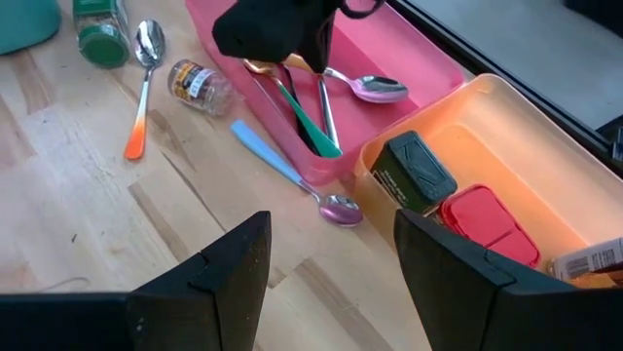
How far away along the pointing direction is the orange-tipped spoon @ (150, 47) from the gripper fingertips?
10.9in
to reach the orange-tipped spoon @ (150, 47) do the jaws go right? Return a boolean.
False
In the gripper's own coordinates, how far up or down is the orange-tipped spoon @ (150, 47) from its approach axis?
Up: 2.5in
